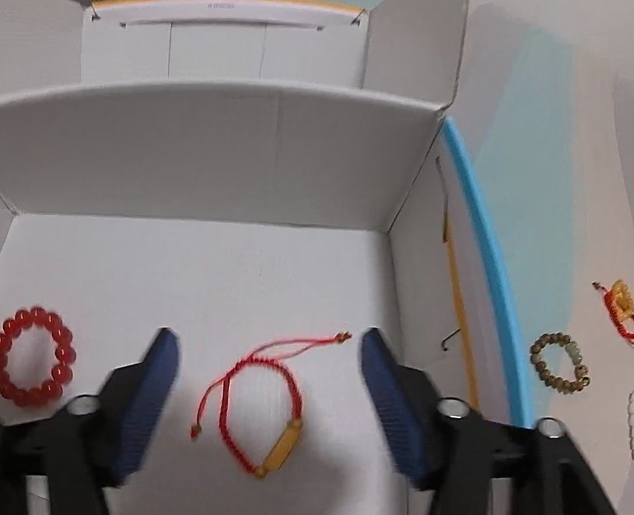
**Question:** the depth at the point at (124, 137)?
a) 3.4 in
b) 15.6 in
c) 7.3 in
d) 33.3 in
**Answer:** c) 7.3 in

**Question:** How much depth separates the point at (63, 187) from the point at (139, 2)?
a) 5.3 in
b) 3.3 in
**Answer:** b) 3.3 in

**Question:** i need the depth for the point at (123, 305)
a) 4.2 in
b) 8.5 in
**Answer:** b) 8.5 in

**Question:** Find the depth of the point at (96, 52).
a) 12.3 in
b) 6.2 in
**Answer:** a) 12.3 in

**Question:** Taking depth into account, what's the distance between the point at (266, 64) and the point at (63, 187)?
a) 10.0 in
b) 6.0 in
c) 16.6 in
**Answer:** a) 10.0 in

